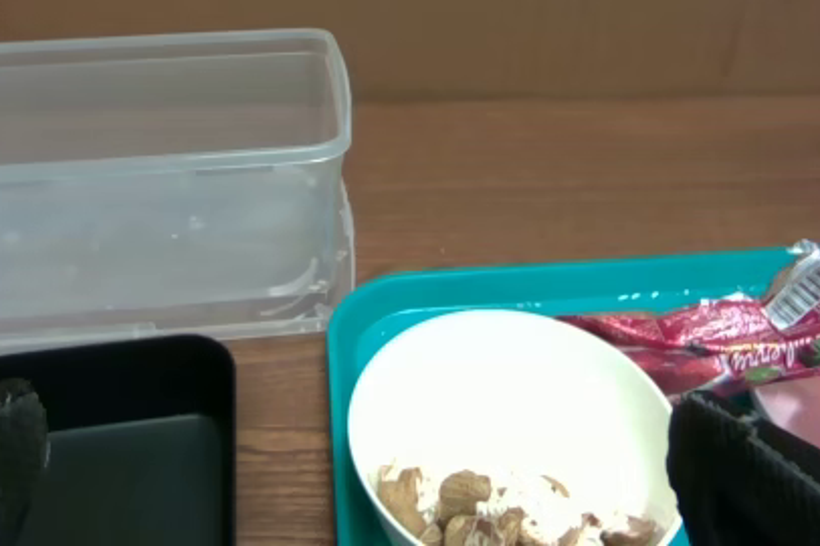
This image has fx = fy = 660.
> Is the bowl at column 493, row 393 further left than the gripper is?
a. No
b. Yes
a.
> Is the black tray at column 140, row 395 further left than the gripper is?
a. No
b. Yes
b.
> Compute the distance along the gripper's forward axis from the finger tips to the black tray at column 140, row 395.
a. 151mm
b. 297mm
a.
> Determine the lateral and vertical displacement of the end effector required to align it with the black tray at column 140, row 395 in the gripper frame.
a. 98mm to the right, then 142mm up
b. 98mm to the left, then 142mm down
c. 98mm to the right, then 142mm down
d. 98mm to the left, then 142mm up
b.
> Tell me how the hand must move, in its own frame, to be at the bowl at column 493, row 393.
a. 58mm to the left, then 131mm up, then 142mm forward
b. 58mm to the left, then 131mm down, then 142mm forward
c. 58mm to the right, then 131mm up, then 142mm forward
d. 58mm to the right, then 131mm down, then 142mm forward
d.
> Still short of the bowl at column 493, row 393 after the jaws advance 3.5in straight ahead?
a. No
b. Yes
b.
